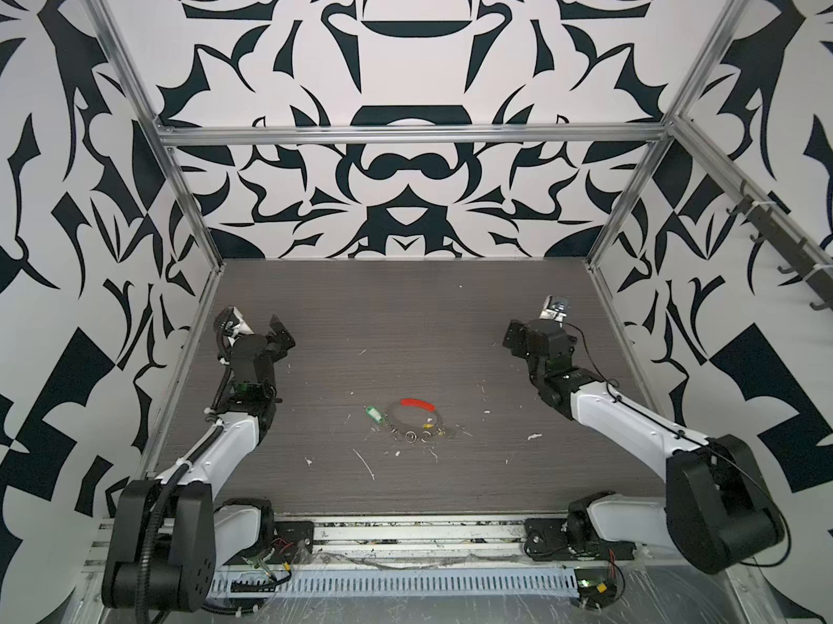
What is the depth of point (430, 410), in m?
0.942
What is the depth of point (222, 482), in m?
0.526
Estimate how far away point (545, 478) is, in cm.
83.5
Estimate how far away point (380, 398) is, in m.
0.957
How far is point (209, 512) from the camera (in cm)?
44.9
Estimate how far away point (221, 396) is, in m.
0.666
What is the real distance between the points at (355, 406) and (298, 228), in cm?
55.6
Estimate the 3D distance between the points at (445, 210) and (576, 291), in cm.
46.1
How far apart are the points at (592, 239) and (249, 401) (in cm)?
107.1
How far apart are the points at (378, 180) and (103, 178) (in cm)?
60.6
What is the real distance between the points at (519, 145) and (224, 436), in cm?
91.1
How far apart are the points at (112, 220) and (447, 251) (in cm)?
86.8
